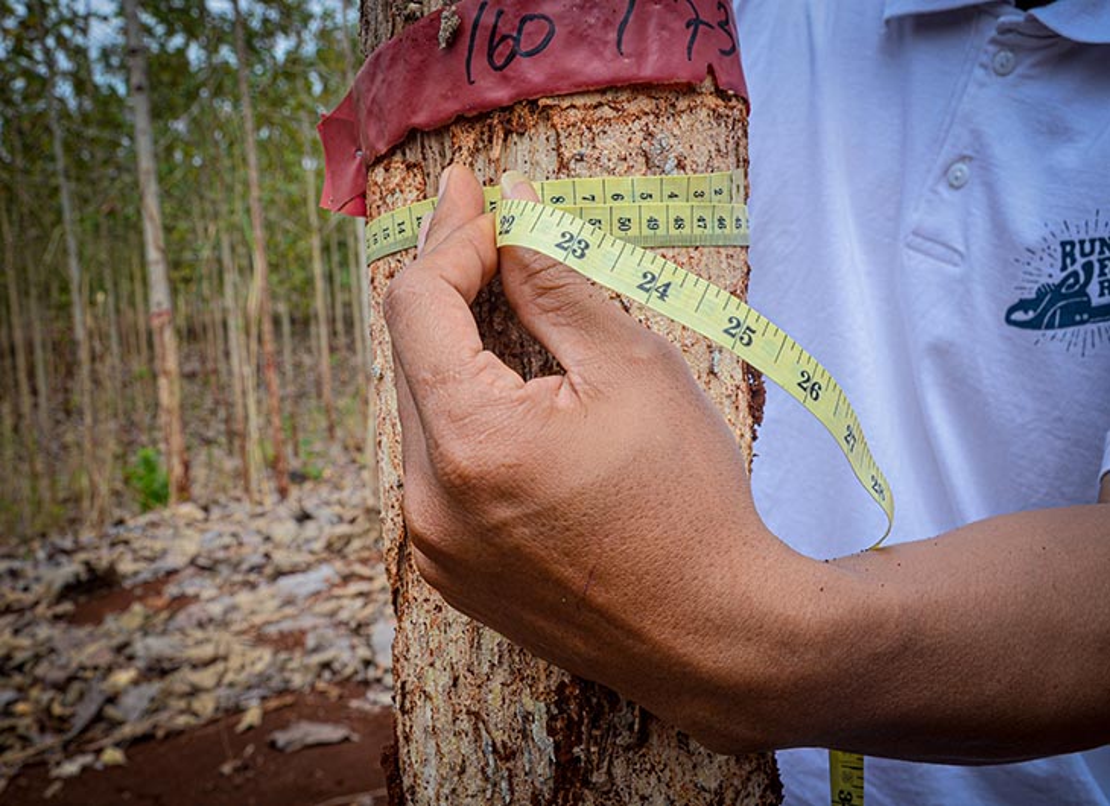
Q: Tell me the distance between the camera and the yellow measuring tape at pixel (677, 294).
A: 0.255 m
